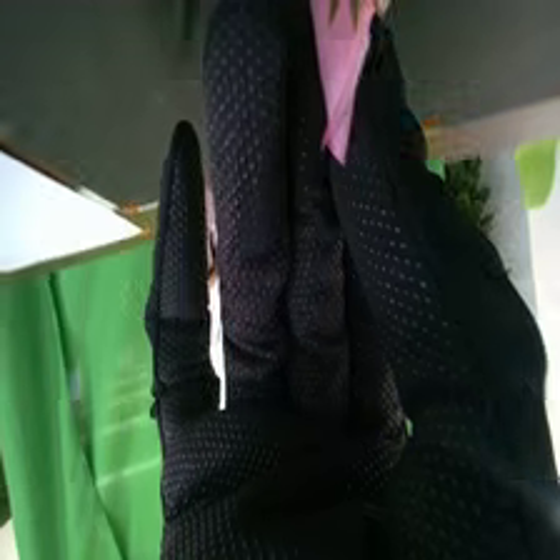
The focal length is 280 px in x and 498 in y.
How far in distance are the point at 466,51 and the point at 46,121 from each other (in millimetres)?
196

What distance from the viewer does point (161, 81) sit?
0.100 metres

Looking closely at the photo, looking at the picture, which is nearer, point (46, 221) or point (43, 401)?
point (46, 221)

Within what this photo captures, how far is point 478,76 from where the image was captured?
17.9cm

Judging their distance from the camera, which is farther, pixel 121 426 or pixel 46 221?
pixel 121 426

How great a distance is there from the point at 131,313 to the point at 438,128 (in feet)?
3.270

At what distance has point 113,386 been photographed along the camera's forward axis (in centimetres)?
97.3

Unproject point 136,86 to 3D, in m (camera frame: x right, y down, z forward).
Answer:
(-0.052, -0.038, 0.100)

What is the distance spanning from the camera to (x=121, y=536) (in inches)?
38.40

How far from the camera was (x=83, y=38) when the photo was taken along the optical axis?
79 mm

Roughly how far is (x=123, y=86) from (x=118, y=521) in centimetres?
114.0

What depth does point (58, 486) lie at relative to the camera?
36.43 inches

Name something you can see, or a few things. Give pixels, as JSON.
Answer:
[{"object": "pink flower", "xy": [341, 63]}]

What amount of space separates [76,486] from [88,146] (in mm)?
1114

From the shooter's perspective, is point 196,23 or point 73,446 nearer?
point 196,23

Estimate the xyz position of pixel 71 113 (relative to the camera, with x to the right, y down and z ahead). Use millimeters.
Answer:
(-78, -34, 103)

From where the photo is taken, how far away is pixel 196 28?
0.086m

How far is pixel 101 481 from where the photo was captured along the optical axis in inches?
38.18
